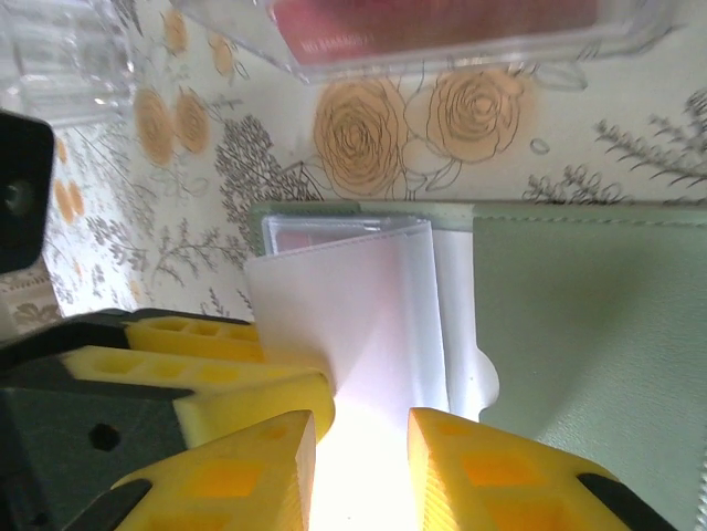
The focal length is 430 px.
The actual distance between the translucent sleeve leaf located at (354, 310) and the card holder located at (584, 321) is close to 2.3 inches.
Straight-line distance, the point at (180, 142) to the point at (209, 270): 2.7 inches.
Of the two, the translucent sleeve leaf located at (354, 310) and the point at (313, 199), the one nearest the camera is the translucent sleeve leaf located at (354, 310).
